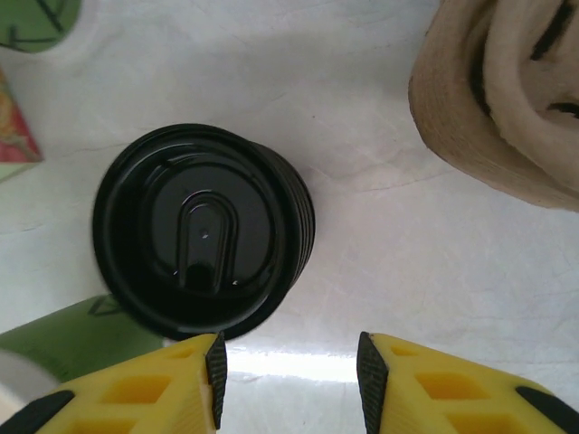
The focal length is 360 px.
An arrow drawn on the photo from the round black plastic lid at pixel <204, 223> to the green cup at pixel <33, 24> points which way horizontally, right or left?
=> Left
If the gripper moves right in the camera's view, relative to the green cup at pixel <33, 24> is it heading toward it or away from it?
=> Away from it
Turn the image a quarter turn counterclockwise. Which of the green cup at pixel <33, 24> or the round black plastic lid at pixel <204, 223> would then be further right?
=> The round black plastic lid
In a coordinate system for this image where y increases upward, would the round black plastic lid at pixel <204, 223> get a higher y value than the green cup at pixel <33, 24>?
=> No
